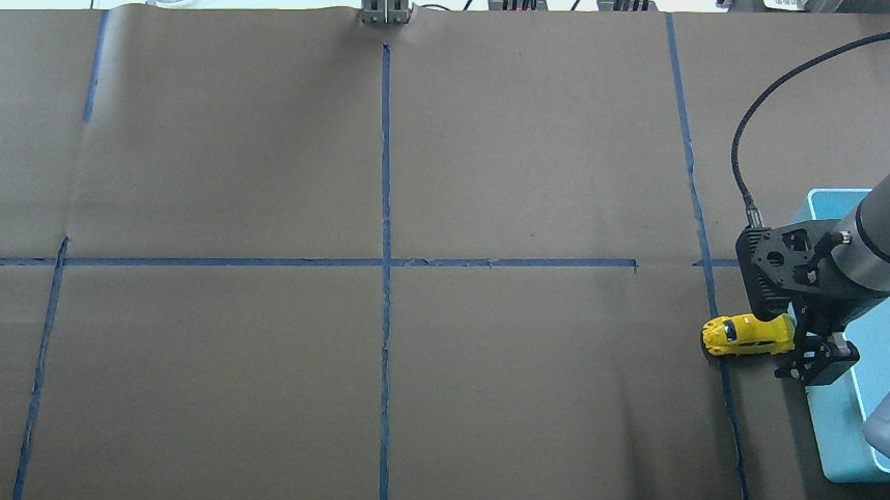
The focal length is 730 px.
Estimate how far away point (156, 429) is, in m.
0.821
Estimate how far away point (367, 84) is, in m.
0.989
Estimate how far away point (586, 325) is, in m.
0.868
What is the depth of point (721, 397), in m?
0.838
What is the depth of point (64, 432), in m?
0.821
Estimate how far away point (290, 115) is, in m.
0.975
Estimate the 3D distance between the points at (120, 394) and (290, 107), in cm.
44.0
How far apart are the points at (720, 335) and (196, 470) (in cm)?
61.6
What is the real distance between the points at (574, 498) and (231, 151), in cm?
61.2
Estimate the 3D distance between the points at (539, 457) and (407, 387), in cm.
17.0
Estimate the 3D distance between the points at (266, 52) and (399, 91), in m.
0.201
